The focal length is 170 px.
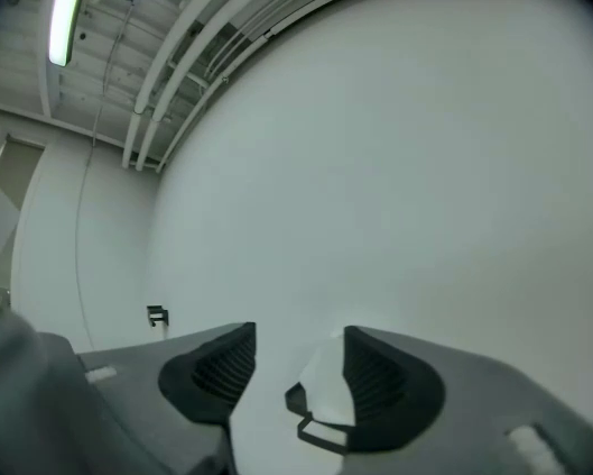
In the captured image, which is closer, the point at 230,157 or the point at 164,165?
the point at 230,157

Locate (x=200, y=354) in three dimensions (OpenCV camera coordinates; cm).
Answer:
(-3.8, 4.6, 5.3)

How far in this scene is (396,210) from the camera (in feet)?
0.784

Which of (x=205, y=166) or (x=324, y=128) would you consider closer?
(x=324, y=128)

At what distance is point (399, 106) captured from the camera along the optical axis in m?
0.254

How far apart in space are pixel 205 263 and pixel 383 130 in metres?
0.636

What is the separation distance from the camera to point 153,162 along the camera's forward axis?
5.504ft

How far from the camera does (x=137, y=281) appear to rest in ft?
4.774

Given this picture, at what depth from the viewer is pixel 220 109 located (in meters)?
0.874

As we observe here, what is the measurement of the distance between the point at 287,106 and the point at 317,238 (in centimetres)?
43.7

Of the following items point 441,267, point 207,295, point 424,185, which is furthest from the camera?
point 207,295

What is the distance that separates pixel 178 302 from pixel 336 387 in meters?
0.806

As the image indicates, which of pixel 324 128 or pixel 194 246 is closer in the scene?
pixel 324 128

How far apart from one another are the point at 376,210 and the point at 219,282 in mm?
466

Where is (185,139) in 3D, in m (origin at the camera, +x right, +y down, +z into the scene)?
(-1.043, -0.932, 1.311)

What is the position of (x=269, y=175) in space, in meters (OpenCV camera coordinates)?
(-0.070, -0.162, 0.427)

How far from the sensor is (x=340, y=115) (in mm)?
331

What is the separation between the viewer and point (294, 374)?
28.3cm

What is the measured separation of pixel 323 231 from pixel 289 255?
0.281 feet

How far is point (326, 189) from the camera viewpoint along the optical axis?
1.045 ft

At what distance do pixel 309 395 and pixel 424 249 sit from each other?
27.8cm

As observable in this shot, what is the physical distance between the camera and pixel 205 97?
3.141 ft

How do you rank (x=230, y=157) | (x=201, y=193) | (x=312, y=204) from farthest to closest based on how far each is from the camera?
(x=201, y=193)
(x=230, y=157)
(x=312, y=204)
